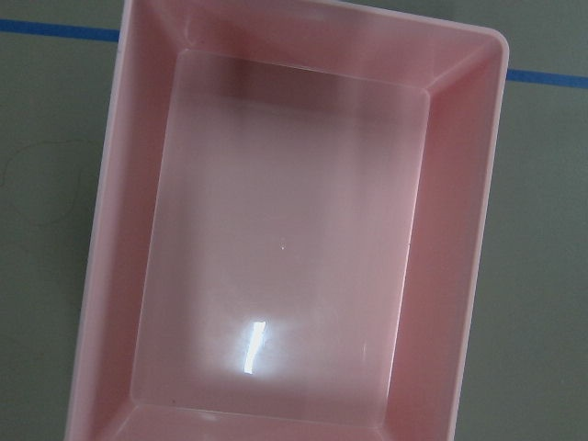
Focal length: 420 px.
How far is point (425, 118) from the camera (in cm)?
37.5
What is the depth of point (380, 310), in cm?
37.5
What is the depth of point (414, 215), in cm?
37.5
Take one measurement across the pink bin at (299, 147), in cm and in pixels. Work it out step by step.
Physical span: about 24.4 cm
Edge pixels: (97, 206), (478, 259)
Span in pixels = sqrt((478 - 97)^2 + (259 - 206)^2) = 385 px
